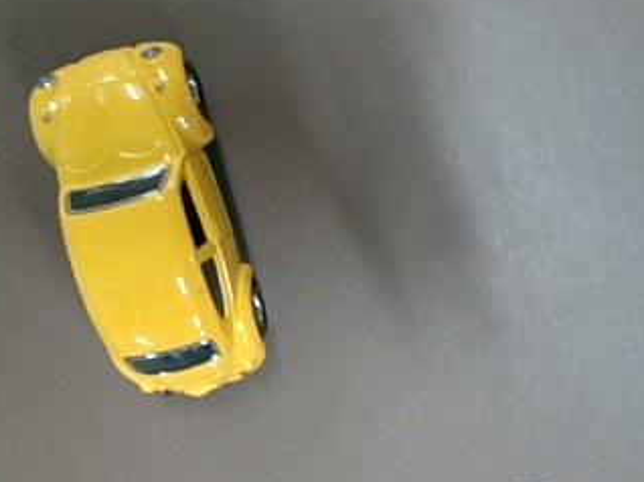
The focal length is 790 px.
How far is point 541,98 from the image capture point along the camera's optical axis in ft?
0.73

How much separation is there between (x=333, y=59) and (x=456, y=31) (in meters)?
0.04

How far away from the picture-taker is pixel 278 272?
242 millimetres

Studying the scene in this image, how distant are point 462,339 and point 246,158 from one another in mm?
86

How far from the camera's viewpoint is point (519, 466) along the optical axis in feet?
0.82

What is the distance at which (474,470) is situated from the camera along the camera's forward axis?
0.25m

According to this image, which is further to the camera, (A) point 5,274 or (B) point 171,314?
(A) point 5,274

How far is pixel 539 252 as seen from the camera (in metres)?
0.23

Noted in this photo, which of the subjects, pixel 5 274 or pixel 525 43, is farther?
pixel 5 274

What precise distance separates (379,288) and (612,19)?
0.336 feet

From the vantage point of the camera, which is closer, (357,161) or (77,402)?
(357,161)

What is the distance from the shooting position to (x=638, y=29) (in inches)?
8.50

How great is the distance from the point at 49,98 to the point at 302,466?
13.8 cm

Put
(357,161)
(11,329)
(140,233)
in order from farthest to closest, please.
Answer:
(11,329) → (357,161) → (140,233)

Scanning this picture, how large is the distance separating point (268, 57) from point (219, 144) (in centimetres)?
3.0

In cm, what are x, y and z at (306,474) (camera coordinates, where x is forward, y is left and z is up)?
(25.6, 0.5, -7.6)

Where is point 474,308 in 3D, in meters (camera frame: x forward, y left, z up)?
(0.239, -0.047, -0.021)

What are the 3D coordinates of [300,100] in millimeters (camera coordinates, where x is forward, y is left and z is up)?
(229, 6, 41)

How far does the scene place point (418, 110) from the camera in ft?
0.74

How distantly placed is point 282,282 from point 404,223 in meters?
0.04

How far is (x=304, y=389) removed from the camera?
250 millimetres

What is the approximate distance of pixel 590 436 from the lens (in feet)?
0.81

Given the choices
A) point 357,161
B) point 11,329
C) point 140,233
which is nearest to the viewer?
point 140,233
